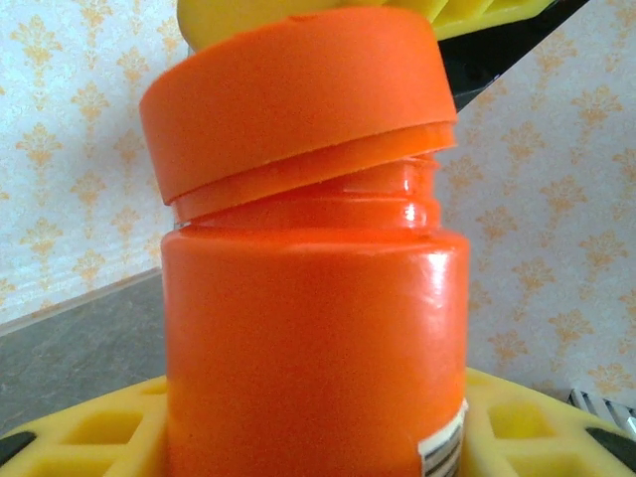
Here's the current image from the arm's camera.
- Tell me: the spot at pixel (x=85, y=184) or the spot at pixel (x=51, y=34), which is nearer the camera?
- The spot at pixel (x=51, y=34).
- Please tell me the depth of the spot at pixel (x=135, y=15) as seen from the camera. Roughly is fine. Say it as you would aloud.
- Fifty-seven centimetres.
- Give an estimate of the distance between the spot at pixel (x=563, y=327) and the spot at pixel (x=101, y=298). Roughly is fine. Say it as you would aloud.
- Seventy centimetres.
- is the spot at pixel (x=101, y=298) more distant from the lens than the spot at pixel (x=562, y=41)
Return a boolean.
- True
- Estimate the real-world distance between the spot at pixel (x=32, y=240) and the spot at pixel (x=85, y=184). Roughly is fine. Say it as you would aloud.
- Eleven centimetres.
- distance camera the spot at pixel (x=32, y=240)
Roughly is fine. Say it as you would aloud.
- Fifty-two centimetres.
